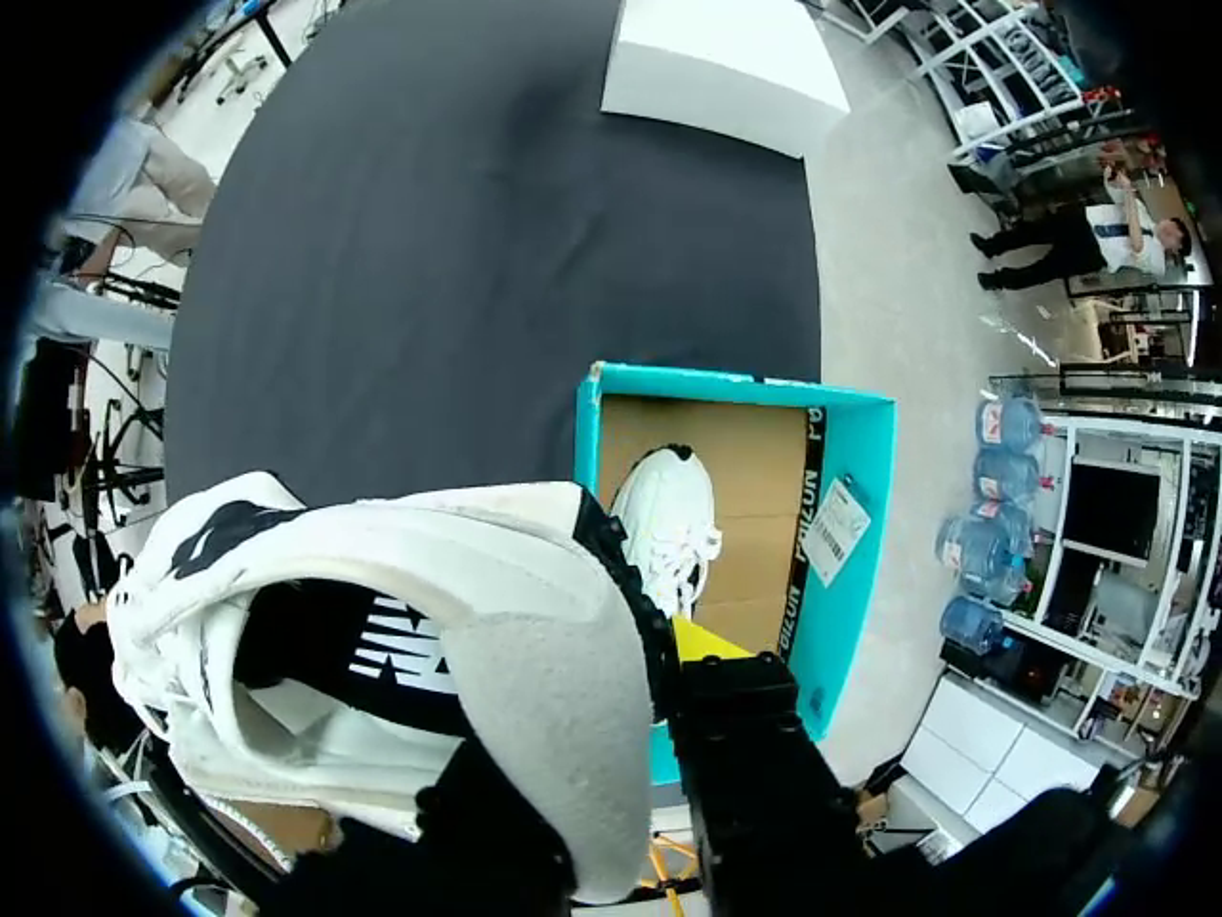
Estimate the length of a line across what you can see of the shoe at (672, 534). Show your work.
Real size ≈ 15.0 cm
Opposite edges: (647, 454), (694, 602)
Size in the image = √((694 − 647)² + (602 − 454)²) = 155 px
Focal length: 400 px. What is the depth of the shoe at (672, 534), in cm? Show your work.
Depth = focal length × real size ÷ size in the image = 400 × 15.0 ÷ 155 = 38.7 cm
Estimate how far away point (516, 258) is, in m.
0.381
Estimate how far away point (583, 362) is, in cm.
41.1
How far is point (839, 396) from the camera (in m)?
0.334
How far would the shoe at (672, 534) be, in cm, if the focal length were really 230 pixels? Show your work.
Depth = focal length × real size ÷ size in the image = 230 × 15.0 ÷ 155 = 22.3 cm
